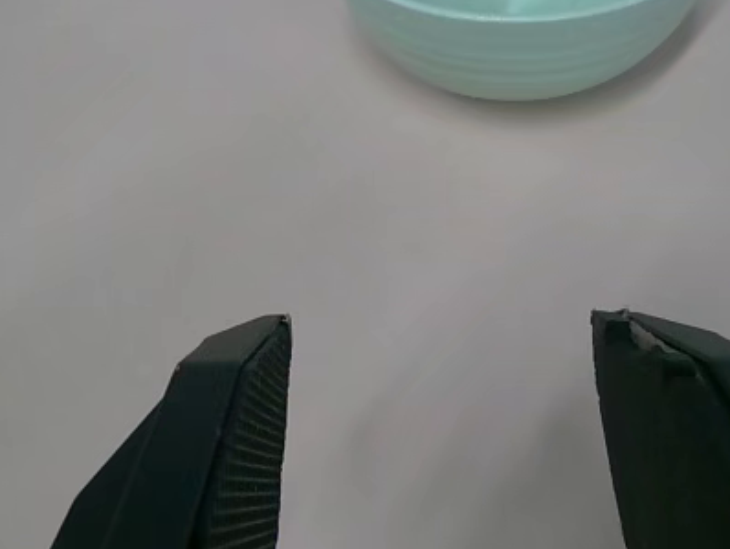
Which has the lower depth value, the spot at (191, 395) or the spot at (474, 445)? The spot at (191, 395)
quick check: the spot at (263, 533) or the spot at (254, 261) closer to cam? The spot at (263, 533)
Estimate the distance between the camera and the spot at (584, 171). 0.231 m
Can you estimate how far the spot at (263, 533) is from the spot at (191, 395)? 0.018 m
For the log: distance between the spot at (584, 171) and the spot at (474, 445)? 0.105 m
